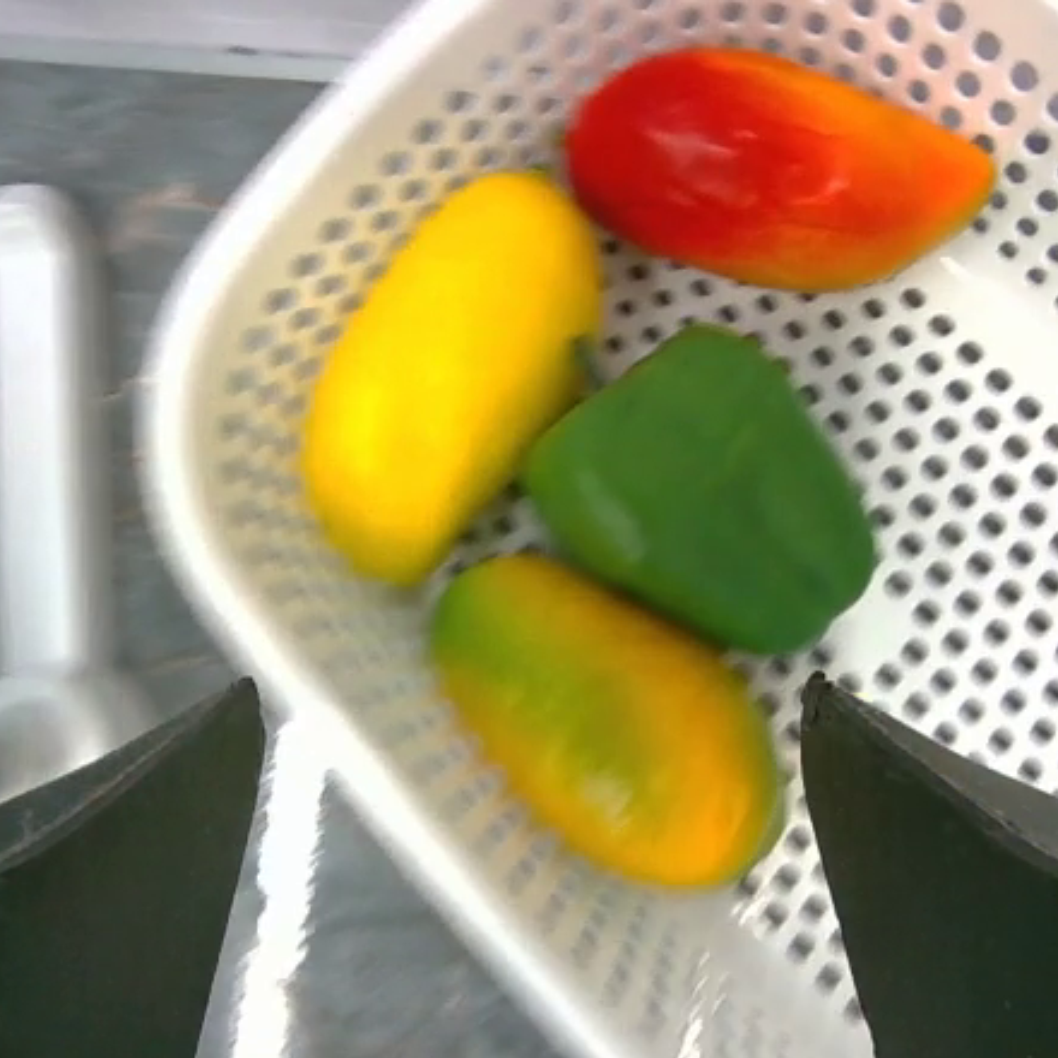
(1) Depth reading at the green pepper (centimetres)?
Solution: Approximately 23.1 cm.
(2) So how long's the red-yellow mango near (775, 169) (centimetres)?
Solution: Approximately 10.8 cm.
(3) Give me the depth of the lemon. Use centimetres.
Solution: Approximately 24.9 cm.
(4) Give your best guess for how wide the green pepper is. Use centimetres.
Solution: Approximately 6.7 cm.
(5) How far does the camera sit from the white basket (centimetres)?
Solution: Approximately 24.2 cm.
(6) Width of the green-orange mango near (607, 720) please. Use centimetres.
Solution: Approximately 6.2 cm.
